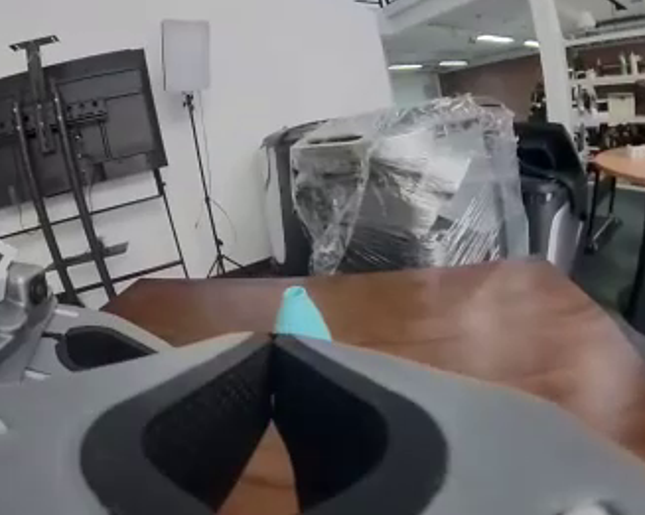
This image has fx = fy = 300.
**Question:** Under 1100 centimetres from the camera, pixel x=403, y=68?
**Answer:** yes

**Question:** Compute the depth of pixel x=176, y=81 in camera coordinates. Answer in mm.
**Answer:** Its depth is about 1217 millimetres.

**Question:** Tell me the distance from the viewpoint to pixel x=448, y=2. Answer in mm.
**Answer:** Looks like 2843 millimetres.

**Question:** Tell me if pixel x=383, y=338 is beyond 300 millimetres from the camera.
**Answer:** yes

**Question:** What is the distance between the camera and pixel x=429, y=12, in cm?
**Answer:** It's about 312.3 centimetres away.

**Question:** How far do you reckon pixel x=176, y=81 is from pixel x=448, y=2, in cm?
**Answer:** Best guess: 372.5 centimetres.

